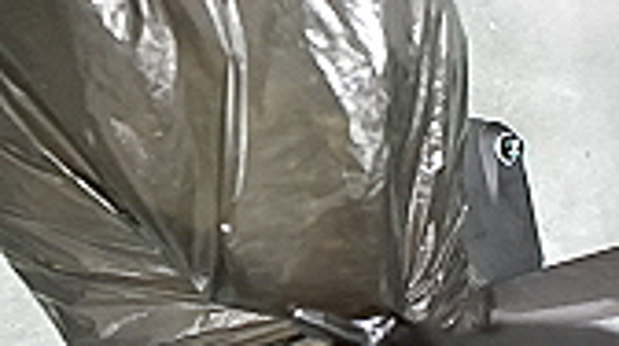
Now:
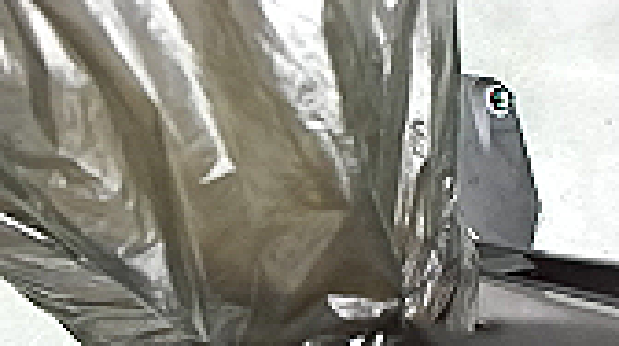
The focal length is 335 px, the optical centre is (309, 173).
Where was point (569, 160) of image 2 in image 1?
[551, 191]
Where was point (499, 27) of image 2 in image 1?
[493, 56]
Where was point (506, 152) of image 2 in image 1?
[513, 203]
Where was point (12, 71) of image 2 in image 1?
out of view
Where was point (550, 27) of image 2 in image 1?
[541, 59]
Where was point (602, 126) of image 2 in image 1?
[582, 160]
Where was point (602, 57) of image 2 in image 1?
[585, 91]
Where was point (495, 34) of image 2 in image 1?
[490, 64]
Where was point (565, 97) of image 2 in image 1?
[551, 129]
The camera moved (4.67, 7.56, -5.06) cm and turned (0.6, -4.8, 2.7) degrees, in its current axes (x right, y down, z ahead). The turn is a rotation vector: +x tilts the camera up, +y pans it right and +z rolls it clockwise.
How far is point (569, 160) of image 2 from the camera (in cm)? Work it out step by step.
In image 1: (551, 191)
Lens distortion: small
Corrected for the turn = (551, 191) rotated by (-0.6, 4.8, -2.7) degrees = (597, 183)
Parallax in x = 597 − 569 = 28 px
Pixels from centre = 597 − 309 = 288 px
Depth = (focal length × move right − pixels from centre × move ahead) ÷ parallax = (335 × 4.67 − 288 × (-5.06)) ÷ 28 = (1564.45 − (-1457.28)) ÷ 28 = 3021.73 ÷ 28 = 107.9 cm
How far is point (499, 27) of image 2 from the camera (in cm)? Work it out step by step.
In image 1: (493, 56)
Lens distortion: small
Corrected for the turn = (493, 56) rotated by (-0.6, 4.8, -2.7) degrees = (525, 44)
Parallax in x = 525 − 499 = 26 px
Pixels from centre = 525 − 309 = 216 px
Depth = (focal length × move right − pixels from centre × move ahead) ÷ parallax = (335 × 4.67 − 216 × (-5.06)) ÷ 26 = (1564.45 − (-1092.96)) ÷ 26 = 2657.41 ÷ 26 = 102.2 cm
